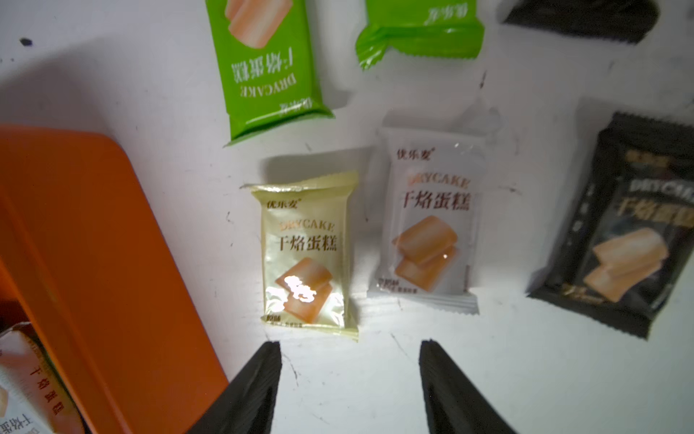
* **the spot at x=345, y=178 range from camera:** 11 cm.
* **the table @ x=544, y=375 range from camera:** 13 cm.
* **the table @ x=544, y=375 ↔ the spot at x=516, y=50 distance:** 16 cm.
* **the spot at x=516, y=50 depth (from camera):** 11 cm.
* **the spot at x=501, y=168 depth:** 12 cm.
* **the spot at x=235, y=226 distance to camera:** 14 cm.
